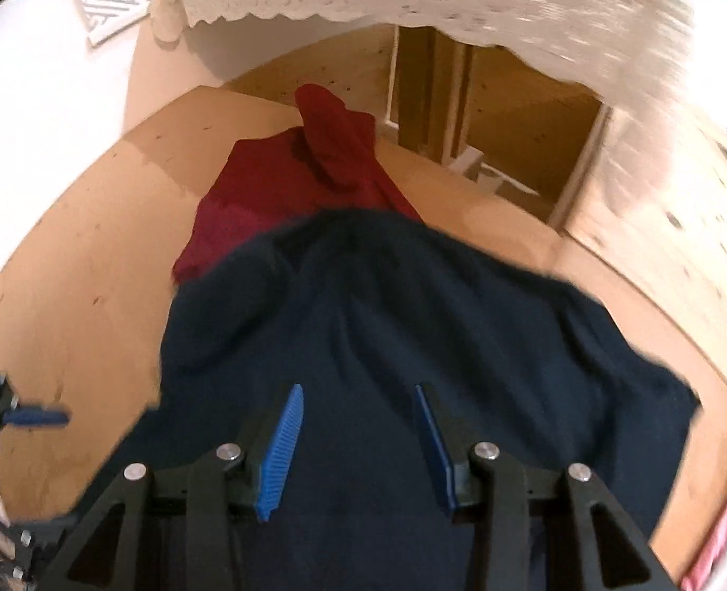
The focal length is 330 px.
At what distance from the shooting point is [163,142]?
40.7cm

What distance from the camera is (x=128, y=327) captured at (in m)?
0.24

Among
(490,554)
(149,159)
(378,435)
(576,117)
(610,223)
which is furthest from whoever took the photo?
(576,117)

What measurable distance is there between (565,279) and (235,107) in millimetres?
516

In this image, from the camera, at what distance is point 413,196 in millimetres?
299

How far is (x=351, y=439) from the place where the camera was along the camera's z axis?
0.18m

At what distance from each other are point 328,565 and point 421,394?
0.13m

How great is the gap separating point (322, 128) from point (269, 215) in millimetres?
101

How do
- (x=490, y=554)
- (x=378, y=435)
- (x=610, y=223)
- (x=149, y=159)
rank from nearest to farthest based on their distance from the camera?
(x=490, y=554)
(x=378, y=435)
(x=610, y=223)
(x=149, y=159)

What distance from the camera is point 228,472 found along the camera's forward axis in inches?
2.54

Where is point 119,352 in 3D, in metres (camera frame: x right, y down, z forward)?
(-0.219, 0.050, 0.230)

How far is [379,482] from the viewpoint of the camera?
170mm

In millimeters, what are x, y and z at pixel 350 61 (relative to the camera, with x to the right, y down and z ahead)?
(-33, -695, 782)

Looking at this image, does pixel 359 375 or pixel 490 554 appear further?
pixel 359 375

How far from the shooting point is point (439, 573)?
0.439ft

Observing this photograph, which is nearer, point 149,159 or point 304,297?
point 304,297

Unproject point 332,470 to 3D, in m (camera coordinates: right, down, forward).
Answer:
(-0.018, 0.104, 0.173)

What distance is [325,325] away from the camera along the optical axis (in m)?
0.22

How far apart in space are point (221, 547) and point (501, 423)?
0.19 m

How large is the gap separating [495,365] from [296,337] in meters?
0.14

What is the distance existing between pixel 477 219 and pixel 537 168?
32.26 inches

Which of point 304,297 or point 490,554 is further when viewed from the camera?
point 304,297

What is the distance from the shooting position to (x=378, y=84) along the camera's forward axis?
3.044ft
